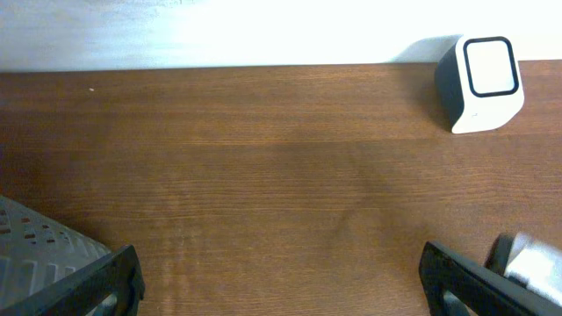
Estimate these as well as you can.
(1) What lateral correction lines the TCP up with the grey basket at [46, 250]?
Solution: About 7.1 inches left.
(2) Is the grey basket at [46, 250] beyond where the jaws end up after a 8 inches advance along their pointing direction?
Solution: nope
